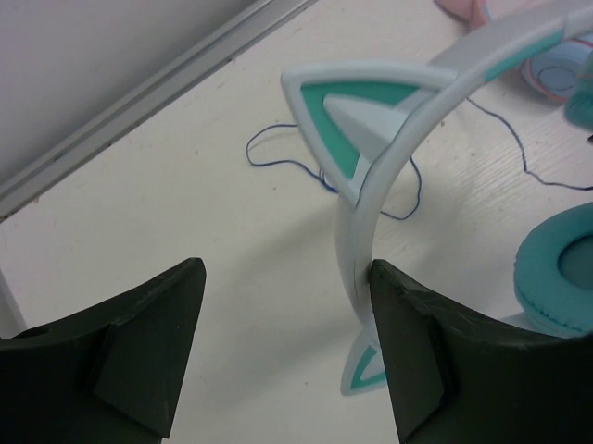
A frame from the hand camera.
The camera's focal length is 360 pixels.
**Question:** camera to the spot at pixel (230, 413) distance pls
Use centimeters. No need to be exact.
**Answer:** roughly 41 centimeters

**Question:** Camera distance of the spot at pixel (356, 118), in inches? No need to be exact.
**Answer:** roughly 5 inches

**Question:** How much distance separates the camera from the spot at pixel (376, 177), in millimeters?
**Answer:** roughly 123 millimeters

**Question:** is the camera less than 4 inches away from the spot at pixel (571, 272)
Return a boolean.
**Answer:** false

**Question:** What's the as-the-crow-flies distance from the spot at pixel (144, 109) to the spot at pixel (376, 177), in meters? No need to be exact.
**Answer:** roughly 0.44 meters

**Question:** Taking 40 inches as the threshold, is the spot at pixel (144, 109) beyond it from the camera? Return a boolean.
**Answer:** false

